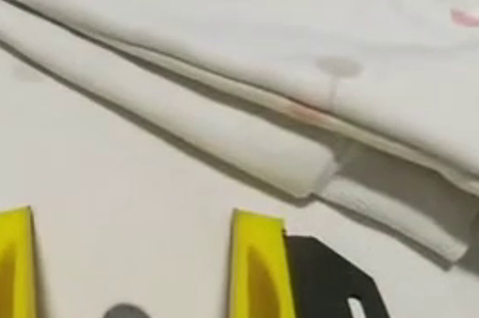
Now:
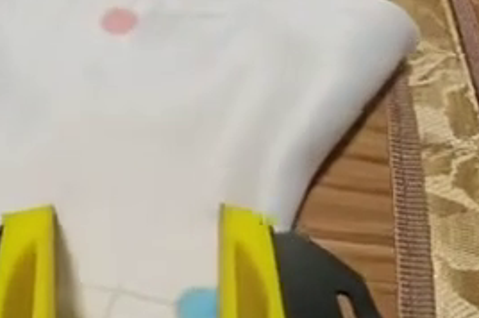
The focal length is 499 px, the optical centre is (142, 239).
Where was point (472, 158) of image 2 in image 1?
out of view
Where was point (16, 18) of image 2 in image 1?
out of view
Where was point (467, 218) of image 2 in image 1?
out of view
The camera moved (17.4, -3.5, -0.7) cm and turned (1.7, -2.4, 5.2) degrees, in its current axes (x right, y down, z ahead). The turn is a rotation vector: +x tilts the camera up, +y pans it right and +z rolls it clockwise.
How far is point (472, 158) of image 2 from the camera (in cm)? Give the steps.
Match in image 1: out of view, so can't triangulate
Estimated depth ≈ 21.0 cm
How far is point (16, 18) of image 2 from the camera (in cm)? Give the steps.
Match in image 1: out of view, so can't triangulate
Estimated depth ≈ 25.8 cm
